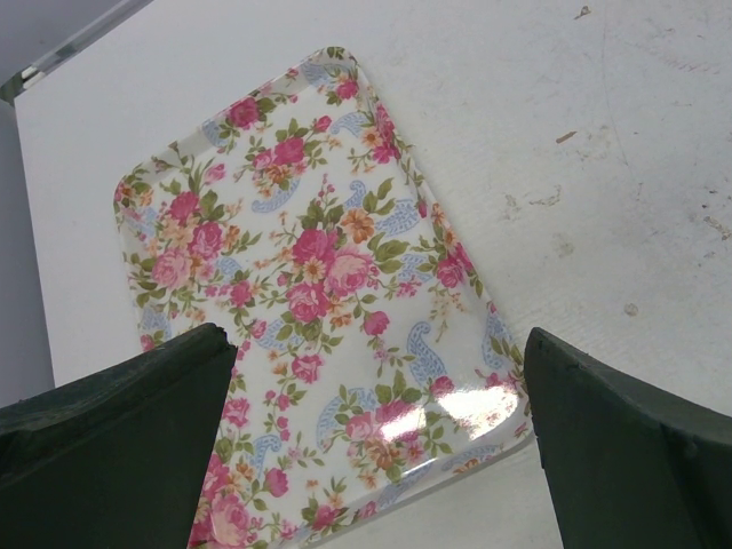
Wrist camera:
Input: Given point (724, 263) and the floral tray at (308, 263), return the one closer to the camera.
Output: Point (724, 263) is in front.
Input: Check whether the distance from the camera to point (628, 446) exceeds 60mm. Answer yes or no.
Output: Yes.
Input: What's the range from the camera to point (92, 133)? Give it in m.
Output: The depth is 0.448m.
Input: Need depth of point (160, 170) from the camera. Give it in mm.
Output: The camera is 393mm from point (160, 170).
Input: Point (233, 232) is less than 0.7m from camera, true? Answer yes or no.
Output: Yes.
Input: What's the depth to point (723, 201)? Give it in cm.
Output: Roughly 24.6cm.
